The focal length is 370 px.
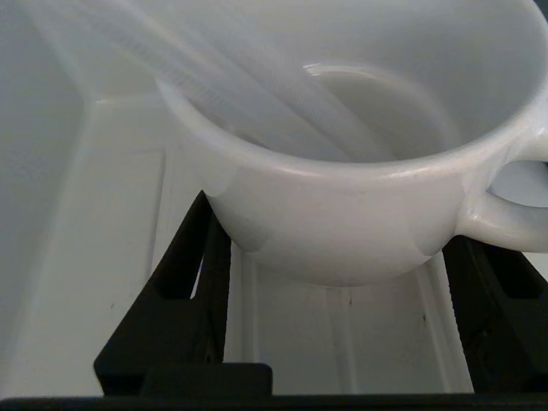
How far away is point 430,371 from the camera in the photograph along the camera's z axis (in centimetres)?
11.2

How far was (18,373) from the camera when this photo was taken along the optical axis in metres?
0.14

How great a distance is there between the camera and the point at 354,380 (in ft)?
0.37

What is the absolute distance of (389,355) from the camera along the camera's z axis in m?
0.12

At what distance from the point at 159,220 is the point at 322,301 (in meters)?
0.07

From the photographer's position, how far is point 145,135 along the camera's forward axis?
0.18 meters

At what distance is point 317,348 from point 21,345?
0.350 ft

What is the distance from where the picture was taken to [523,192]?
5.28 inches

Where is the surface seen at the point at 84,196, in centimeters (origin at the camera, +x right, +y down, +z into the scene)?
(-8.2, -0.4, 16.8)

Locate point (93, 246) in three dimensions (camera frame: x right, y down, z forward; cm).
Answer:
(-7.2, 1.6, 15.6)

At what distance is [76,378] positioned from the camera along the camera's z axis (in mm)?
131

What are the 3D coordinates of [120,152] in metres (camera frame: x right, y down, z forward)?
(-0.070, -0.024, 0.179)

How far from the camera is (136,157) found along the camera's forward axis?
176mm

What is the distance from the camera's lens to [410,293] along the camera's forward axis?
125 mm

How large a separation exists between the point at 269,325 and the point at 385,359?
0.04m

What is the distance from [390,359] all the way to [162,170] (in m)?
0.12

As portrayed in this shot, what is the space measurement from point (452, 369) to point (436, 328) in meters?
0.01

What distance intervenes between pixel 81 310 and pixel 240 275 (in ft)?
0.19
